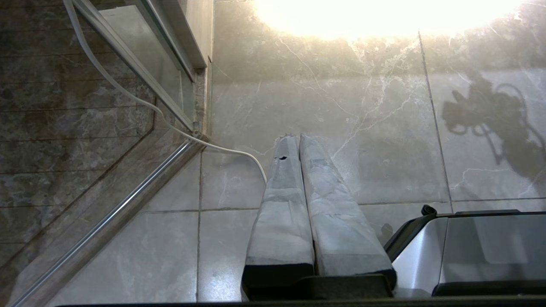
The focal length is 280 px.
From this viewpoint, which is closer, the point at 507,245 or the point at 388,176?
the point at 507,245

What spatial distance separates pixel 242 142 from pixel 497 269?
51.5cm

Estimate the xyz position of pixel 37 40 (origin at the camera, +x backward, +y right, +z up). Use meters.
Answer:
(-0.723, -0.614, 0.294)

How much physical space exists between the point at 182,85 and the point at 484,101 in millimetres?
727

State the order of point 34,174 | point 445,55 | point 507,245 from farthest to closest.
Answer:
point 445,55 > point 34,174 > point 507,245

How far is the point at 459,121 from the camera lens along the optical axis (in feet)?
2.219

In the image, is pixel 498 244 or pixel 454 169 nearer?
pixel 498 244

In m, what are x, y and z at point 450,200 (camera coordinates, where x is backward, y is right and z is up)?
(-0.633, 0.409, -0.108)

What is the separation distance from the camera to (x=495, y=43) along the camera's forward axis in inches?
28.47

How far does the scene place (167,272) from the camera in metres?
0.590

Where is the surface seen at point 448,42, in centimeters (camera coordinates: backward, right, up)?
(-72.6, 45.9, 29.0)

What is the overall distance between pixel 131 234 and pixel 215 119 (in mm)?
321

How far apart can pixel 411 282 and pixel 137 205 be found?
54.8cm

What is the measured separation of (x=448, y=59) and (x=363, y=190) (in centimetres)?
41.7

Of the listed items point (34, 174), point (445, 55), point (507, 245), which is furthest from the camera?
point (445, 55)

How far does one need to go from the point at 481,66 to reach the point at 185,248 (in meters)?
0.851

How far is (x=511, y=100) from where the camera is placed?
0.688 m

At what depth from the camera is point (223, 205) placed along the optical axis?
2.060 feet

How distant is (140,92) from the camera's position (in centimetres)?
67.1

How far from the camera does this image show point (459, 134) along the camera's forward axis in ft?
2.196

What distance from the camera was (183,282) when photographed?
1.920 ft

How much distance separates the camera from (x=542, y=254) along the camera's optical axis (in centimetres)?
38.6

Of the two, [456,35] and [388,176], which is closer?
[388,176]
